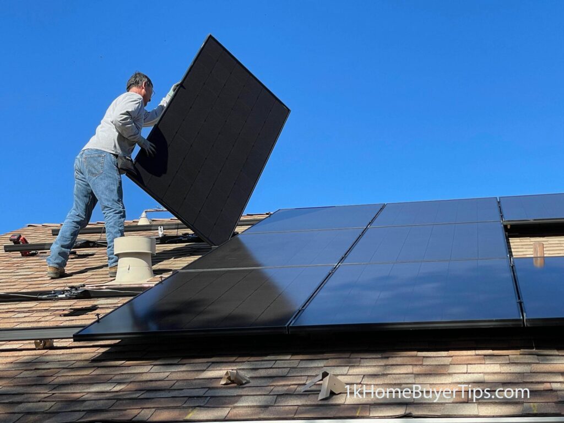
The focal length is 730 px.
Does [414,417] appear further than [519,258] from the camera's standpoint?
No

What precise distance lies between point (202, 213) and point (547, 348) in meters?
4.49

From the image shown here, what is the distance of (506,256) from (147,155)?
3.86 metres

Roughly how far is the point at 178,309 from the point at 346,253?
1850 millimetres

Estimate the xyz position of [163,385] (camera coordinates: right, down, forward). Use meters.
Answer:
(-0.73, 1.07, 4.50)

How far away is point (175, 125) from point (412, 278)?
380cm

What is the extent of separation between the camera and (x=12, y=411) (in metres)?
4.32

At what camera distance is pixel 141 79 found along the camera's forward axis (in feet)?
26.6

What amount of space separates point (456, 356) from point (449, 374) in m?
0.29

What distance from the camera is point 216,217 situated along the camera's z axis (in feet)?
27.0

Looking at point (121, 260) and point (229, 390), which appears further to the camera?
point (121, 260)

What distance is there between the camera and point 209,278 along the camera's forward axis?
6125 mm

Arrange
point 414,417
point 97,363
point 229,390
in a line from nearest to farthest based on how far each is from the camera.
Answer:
point 414,417 < point 229,390 < point 97,363

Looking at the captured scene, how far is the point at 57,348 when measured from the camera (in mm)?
5512

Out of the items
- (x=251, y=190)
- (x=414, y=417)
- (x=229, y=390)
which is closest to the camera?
(x=414, y=417)

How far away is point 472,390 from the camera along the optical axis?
3.86 metres

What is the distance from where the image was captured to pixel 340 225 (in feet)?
26.5

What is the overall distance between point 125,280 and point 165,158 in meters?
1.43

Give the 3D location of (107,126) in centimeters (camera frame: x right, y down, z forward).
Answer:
(-193, -94, 806)

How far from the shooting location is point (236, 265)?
6566mm

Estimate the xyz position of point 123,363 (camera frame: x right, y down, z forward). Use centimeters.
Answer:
(-109, 104, 498)

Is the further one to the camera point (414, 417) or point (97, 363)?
point (97, 363)

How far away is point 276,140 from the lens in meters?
9.38
